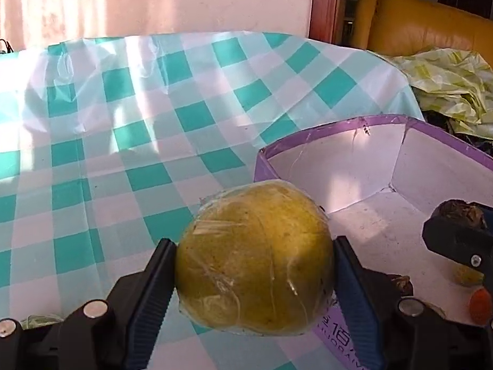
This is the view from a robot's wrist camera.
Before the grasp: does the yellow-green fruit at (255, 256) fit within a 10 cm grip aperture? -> yes
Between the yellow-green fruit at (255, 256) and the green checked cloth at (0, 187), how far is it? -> 47.6 cm
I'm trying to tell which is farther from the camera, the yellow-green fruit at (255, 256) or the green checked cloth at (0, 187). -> the green checked cloth
